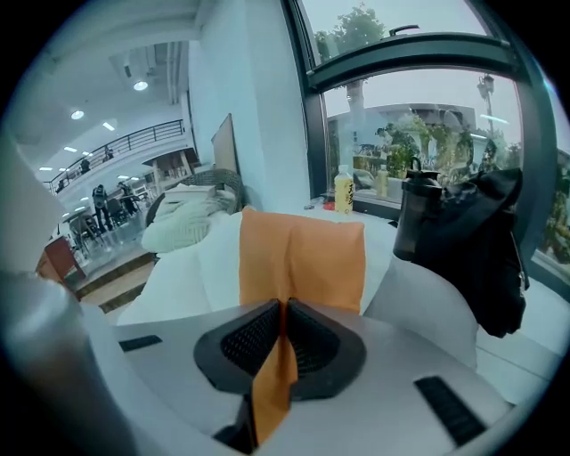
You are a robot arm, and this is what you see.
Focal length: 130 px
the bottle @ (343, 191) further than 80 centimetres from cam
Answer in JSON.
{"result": false}
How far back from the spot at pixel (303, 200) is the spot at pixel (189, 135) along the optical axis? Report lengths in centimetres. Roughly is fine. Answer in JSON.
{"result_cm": 307}
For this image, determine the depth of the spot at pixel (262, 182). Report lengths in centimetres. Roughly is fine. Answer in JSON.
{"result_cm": 58}
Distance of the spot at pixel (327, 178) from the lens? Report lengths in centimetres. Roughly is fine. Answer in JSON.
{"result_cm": 71}
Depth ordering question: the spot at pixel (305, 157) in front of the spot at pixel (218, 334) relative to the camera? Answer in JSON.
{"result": false}
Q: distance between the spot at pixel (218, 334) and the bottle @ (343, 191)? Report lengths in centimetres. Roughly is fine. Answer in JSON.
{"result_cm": 45}
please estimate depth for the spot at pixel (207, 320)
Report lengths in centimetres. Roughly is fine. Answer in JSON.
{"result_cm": 6}
